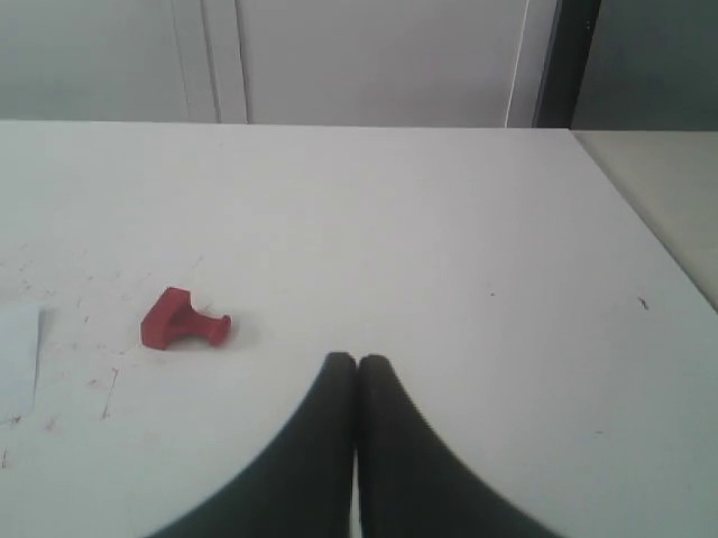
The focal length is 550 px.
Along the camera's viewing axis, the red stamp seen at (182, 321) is 38.5 centimeters out.
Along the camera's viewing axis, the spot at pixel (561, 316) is 40.8 centimeters out.
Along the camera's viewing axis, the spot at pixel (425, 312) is 41.2 centimeters out.
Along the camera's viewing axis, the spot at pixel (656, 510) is 28.5 centimeters out.
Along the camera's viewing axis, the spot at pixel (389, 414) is 8.6 centimeters out.
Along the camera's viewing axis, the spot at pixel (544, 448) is 31.6 centimeters out.
